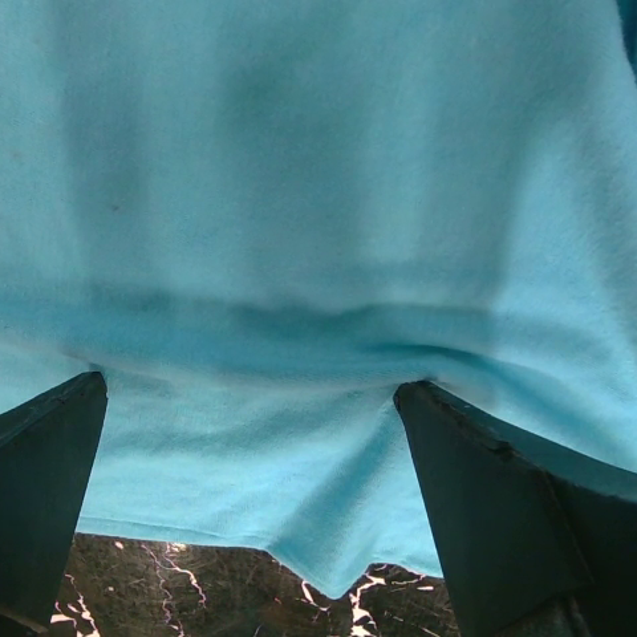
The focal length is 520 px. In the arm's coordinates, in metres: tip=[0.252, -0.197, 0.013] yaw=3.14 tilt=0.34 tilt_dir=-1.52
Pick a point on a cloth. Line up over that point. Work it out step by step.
Cloth: pixel (271, 212)
Going straight down, the gripper lands at: (252, 388)
Error right in the image ≈ 0.004 m
Error up in the image ≈ 0.051 m
Image right, in the arm's axes = (cos(yaw), sin(yaw)) = (cos(3.14), sin(3.14)) = (-1.000, 0.002)
Image up, in the arm's axes = (-sin(yaw), cos(yaw)) = (-0.002, -1.000)
Move = error right · image right + error up · image up = 0.004 · (-1.000, 0.002) + 0.051 · (-0.002, -1.000) = (-0.004, -0.051) m
Goal = tip + move = (0.252, -0.197) + (-0.004, -0.051) = (0.248, -0.248) m
Distance to move = √((-0.004)² + (-0.051)²) = 0.051 m
Lined up to begin with (within 0.02 m)? 0.051 ≥ 0.02, so no
